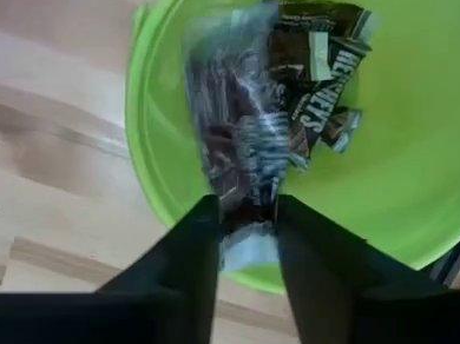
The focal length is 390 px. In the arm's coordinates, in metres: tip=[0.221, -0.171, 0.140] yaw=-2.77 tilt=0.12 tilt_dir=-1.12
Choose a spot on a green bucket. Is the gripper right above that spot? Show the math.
Green bucket: pixel (434, 81)
Where the gripper would land: (238, 126)
Gap right in the picture ≈ 0.088 m
Gap up in the picture ≈ 0.034 m
Picture right, in the arm's axes = (cos(yaw), sin(yaw)) = (cos(-2.77), sin(-2.77)) = (-0.932, -0.363)
Picture up, in the arm's axes = (-sin(yaw), cos(yaw)) = (0.363, -0.932)
Move = gap right × picture right + gap up × picture up = 0.088 × (-0.932, -0.363) + 0.034 × (0.363, -0.932) = (-0.070, -0.064) m
Goal = tip + move = (0.221, -0.171) + (-0.070, -0.064) = (0.151, -0.235) m
Distance to move = √((-0.070)² + (-0.064)²) = 0.095 m
Lined up (within 0.02 m)? 0.095 ≥ 0.02, so no
